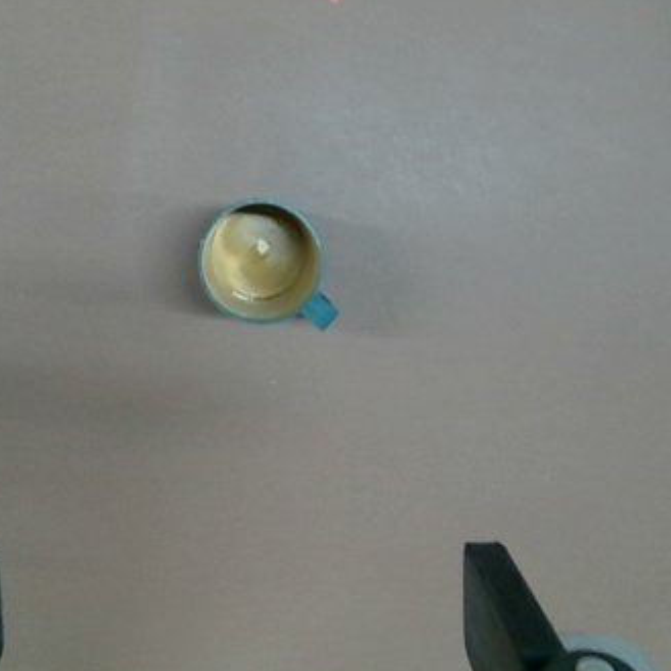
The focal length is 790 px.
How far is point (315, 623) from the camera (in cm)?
63.1
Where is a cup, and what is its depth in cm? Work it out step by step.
Pixel: (260, 253)
Edges: (264, 324), (276, 200)
Span in pixels = sqrt((276 - 264)^2 + (324 - 200)^2) = 125 px
True span: about 9.1 cm
Depth = focal length * true span / span in pixels = 790 * 9.1 / 125 = 57.5 cm
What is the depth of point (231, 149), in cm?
59.2
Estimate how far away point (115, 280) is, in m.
0.600
